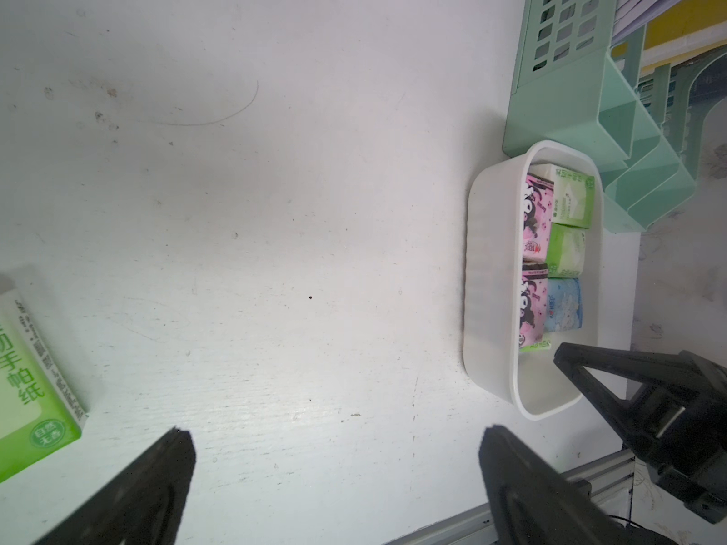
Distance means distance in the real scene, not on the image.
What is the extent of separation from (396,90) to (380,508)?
14.03 inches

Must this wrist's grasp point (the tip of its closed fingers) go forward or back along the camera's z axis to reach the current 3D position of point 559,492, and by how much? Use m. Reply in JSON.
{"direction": "back", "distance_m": 0.024}

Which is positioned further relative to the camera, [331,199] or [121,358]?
[331,199]

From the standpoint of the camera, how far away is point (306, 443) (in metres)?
0.237

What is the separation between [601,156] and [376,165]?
0.823 feet

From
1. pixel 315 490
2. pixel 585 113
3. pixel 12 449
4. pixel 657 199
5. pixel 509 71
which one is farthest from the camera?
pixel 657 199

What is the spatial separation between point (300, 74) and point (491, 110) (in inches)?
9.11

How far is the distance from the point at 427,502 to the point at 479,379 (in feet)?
0.422

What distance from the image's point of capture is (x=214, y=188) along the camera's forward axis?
7.56 inches

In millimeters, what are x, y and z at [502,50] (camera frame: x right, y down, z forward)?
(156, -237, 360)

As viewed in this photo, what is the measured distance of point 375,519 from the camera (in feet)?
0.925

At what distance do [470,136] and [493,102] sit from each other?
57 mm

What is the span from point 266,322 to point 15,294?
13.0 cm

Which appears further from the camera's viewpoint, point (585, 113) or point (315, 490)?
point (585, 113)

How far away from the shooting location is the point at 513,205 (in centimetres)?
28.1

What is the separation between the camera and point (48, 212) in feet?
0.481

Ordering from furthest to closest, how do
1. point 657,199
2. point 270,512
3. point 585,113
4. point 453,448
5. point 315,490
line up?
1. point 657,199
2. point 453,448
3. point 585,113
4. point 315,490
5. point 270,512

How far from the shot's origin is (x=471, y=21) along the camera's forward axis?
1.075 ft

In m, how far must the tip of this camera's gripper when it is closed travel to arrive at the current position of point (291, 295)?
0.142

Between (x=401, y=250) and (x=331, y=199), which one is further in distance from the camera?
(x=401, y=250)

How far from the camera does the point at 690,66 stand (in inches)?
17.53

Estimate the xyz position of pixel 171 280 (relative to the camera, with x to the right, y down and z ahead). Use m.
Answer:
(-0.119, 0.005, 0.180)

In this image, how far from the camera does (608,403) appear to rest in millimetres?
258

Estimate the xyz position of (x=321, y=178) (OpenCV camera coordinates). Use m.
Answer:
(-0.034, -0.069, 0.236)

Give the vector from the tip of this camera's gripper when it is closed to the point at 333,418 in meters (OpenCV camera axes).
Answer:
(-0.018, 0.062, 0.155)

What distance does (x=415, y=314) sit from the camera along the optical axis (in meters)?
0.299

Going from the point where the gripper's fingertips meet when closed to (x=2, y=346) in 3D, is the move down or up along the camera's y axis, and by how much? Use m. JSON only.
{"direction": "up", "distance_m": 0.019}
